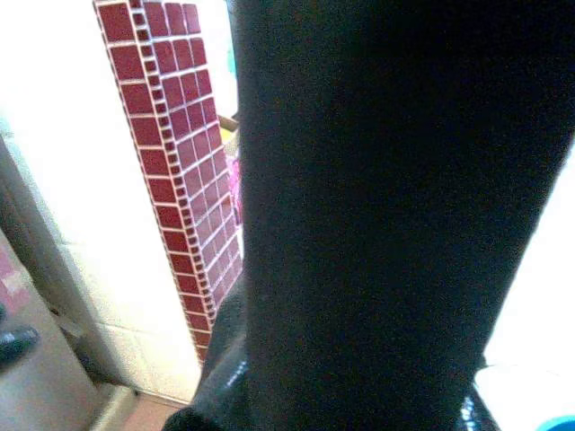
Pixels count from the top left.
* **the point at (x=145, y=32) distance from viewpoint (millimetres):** 472
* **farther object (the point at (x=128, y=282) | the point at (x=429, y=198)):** point at (x=128, y=282)
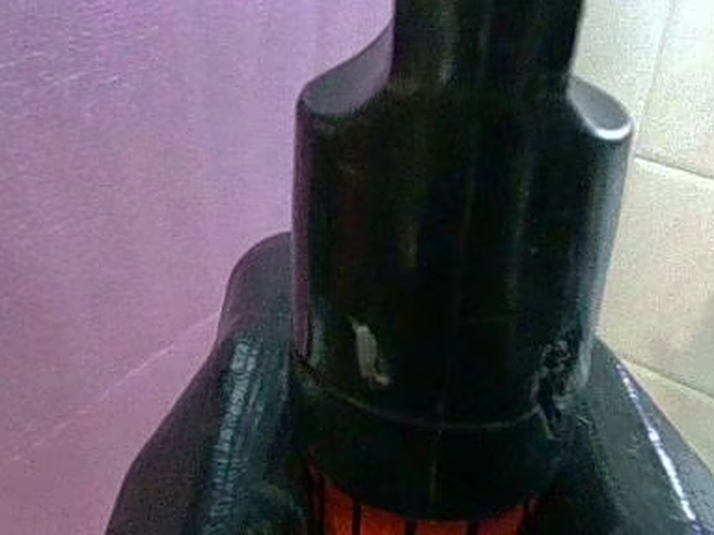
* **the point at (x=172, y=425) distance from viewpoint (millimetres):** 65
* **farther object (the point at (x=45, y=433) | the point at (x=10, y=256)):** point at (x=45, y=433)
